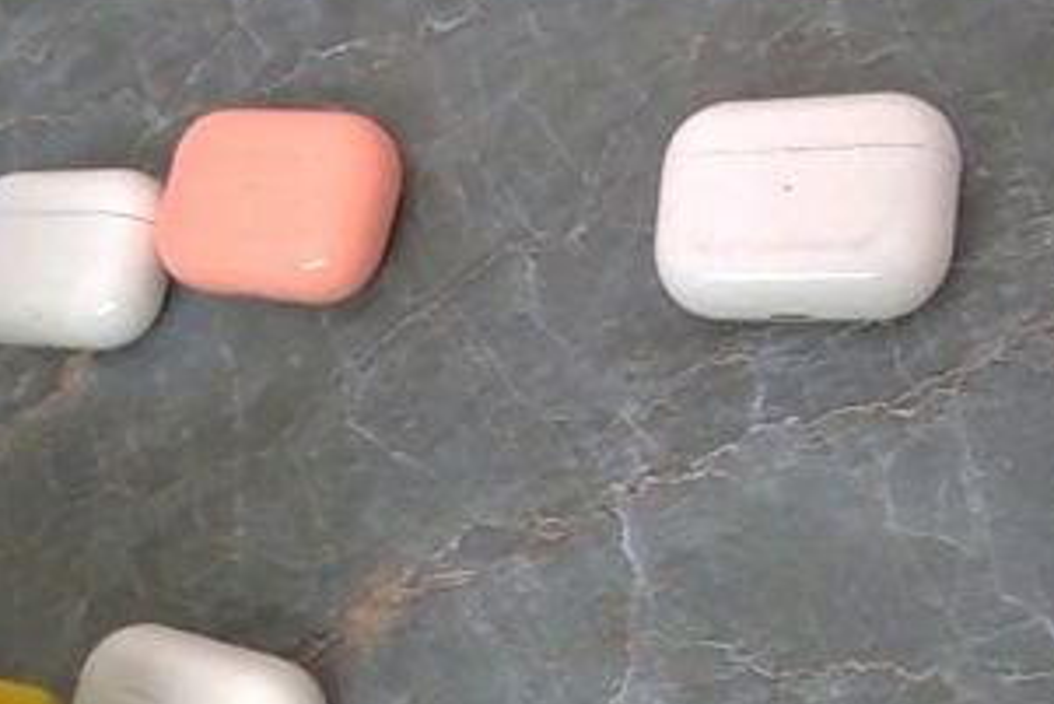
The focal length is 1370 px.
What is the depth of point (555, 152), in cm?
30.8
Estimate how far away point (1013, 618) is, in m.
0.248
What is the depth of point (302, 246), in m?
0.305
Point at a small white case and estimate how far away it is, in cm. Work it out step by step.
Location: (810, 204)
Edge pixels: (660, 208), (954, 208)
Size in the image = 954 - 660 = 294 px
Actual size: about 5.8 cm
Distance = focal length * actual size / size in the image = 1370 * 5.8 / 294 = 27.0 cm
